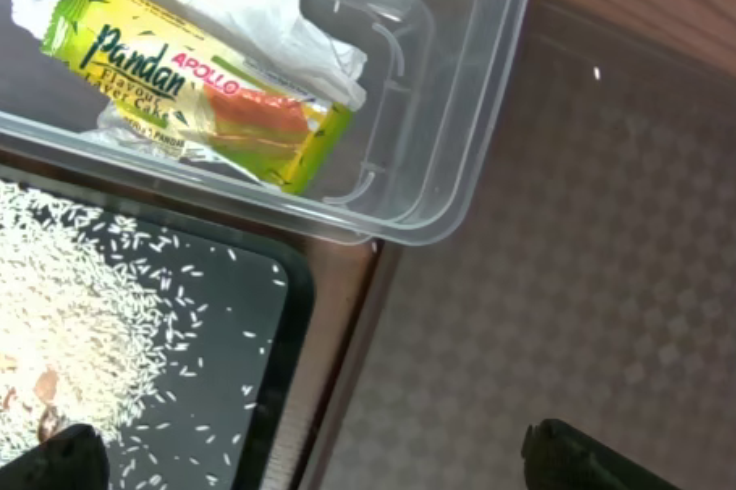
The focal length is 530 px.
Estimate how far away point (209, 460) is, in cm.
28.9
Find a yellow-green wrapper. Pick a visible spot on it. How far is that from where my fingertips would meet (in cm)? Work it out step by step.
Where the fingertips would meet: pixel (306, 450), depth ≈ 9.5 cm
Yellow-green wrapper: pixel (194, 92), depth ≈ 24.8 cm
Ahead = object depth - fingertip depth = 24.8 - 9.5 = 15.3 cm
Right of the fingertips ≈ -5.4 cm
Down from the fingertips ≈ -11.5 cm
Straight-line distance = sqrt(ahead^2 + right^2 + down^2) = sqrt(15.3^2 + (-5.4)^2 + (-11.5)^2) = 19.9 cm
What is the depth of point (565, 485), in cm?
8.2
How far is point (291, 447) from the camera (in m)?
0.294
